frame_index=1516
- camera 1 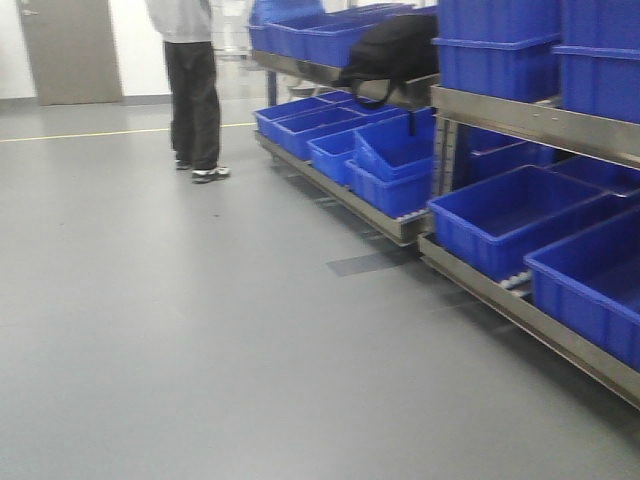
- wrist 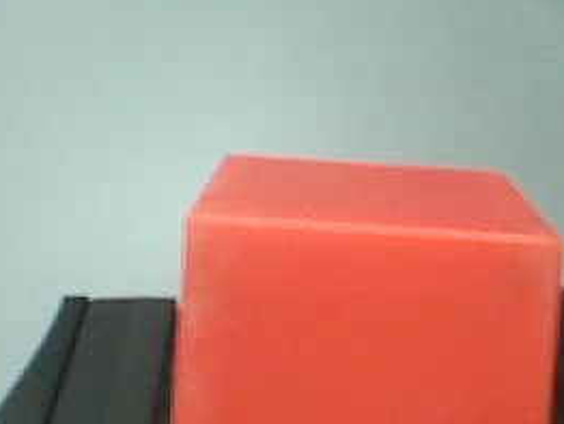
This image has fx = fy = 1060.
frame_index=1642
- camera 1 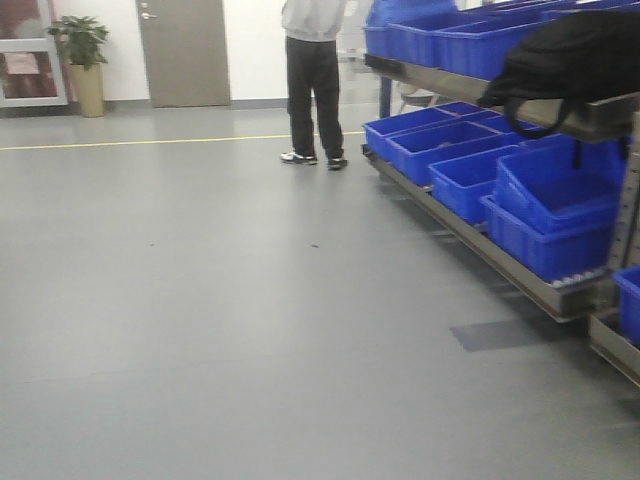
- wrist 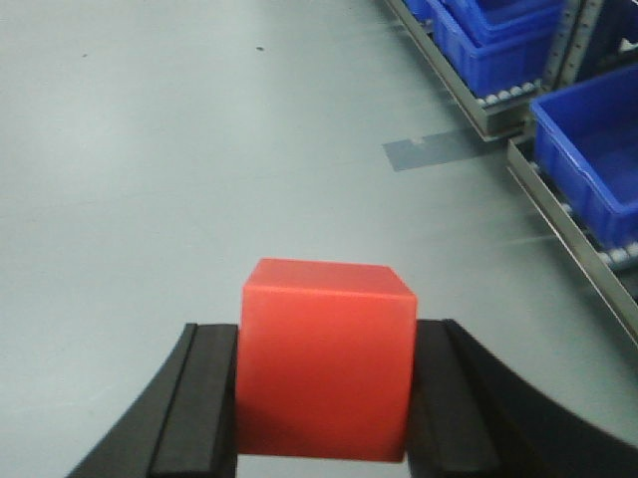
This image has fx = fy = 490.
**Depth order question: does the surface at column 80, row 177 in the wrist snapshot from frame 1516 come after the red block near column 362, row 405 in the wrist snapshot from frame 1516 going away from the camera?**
Yes.

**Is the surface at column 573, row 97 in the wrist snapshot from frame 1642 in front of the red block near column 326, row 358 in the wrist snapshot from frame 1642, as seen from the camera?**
No.

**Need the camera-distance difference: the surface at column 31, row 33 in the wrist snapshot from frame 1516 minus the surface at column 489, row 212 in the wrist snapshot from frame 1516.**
134.2 cm.

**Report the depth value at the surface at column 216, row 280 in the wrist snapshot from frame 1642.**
128.6 cm.

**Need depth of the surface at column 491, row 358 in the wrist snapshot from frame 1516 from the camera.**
9.0 cm.

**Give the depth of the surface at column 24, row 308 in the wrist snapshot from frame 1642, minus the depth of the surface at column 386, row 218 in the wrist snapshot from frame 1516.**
127.5 cm.

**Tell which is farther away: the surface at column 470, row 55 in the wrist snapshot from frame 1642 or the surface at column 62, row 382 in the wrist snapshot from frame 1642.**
The surface at column 470, row 55 in the wrist snapshot from frame 1642.

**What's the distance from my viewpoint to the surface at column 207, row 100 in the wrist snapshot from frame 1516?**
134.8 cm.

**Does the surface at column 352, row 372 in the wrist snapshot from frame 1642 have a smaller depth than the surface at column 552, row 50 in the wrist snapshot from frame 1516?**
Yes.

